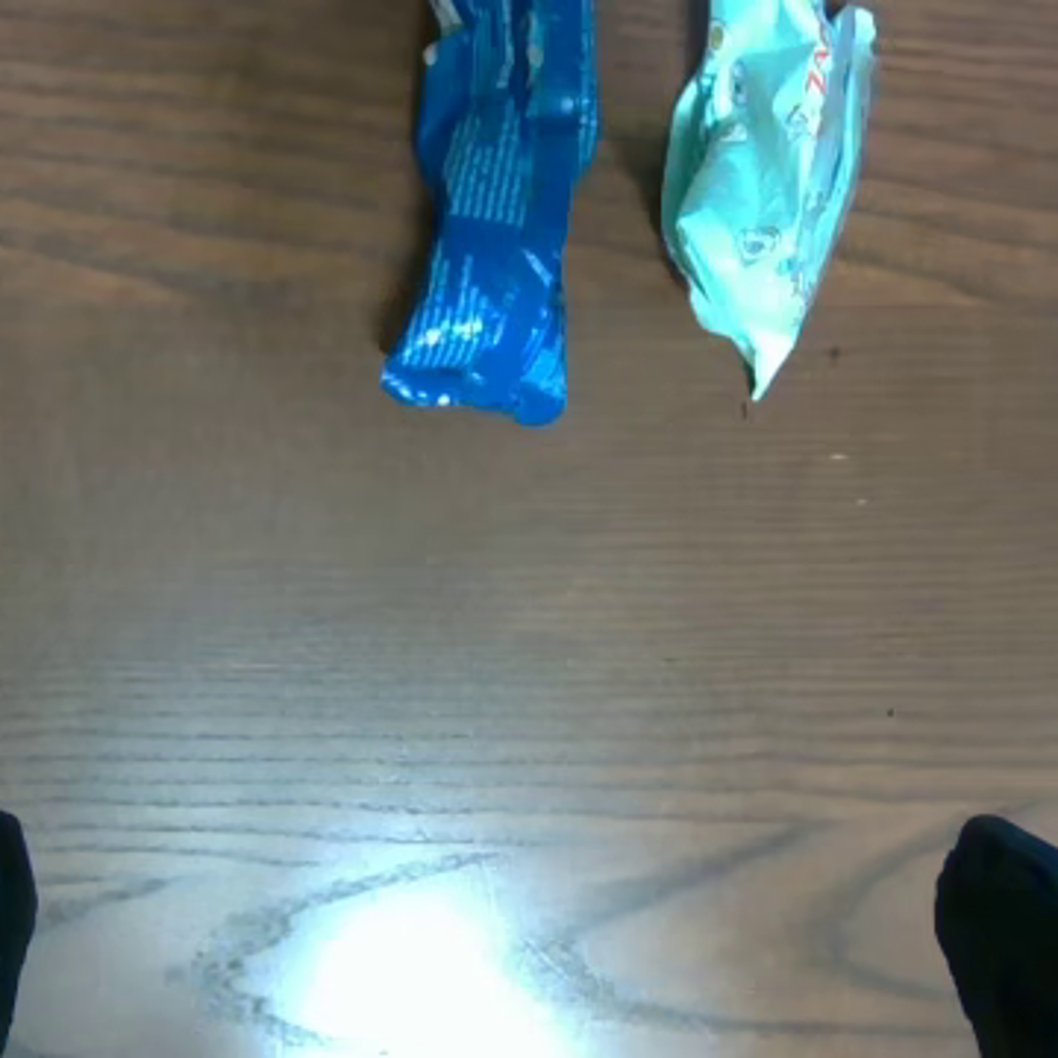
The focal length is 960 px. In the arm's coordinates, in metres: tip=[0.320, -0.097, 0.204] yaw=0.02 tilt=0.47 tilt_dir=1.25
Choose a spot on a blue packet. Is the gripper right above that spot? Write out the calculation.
Blue packet: pixel (509, 121)
Going straight down, the gripper lands at: (364, 624)
Offset right in the picture ≈ 0.039 m
Offset up in the picture ≈ 0.151 m
Picture right, in the arm's axes = (cos(yaw), sin(yaw)) = (cos(0.02), sin(0.02)) = (1.000, 0.020)
Picture up, in the arm's axes = (-sin(yaw), cos(yaw)) = (-0.020, 1.000)
Move = offset right × picture right + offset up × picture up = 0.039 × (1.000, 0.020) + 0.151 × (-0.020, 1.000) = (0.036, 0.152) m
New position = tip + move = (0.320, -0.097) + (0.036, 0.152) = (0.356, 0.055) m
Length of the move = √(0.036² + 0.152²) = 0.156 m
Lined up (within 0.02 m)? 0.156 ≥ 0.02, so no
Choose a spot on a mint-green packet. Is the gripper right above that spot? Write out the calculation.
Mint-green packet: pixel (777, 98)
Going straight down, the gripper lands at: (364, 624)
Offset right in the picture ≈ 0.117 m
Offset up in the picture ≈ 0.161 m
Picture right, in the arm's axes = (cos(yaw), sin(yaw)) = (cos(0.02), sin(0.02)) = (1.000, 0.020)
Picture up, in the arm's axes = (-sin(yaw), cos(yaw)) = (-0.020, 1.000)
Move = offset right × picture right + offset up × picture up = 0.117 × (1.000, 0.020) + 0.161 × (-0.020, 1.000) = (0.114, 0.163) m
New position = tip + move = (0.320, -0.097) + (0.114, 0.163) = (0.434, 0.066) m
Length of the move = √(0.114² + 0.163²) = 0.199 m
Lined up (within 0.02 m)? 0.199 ≥ 0.02, so no
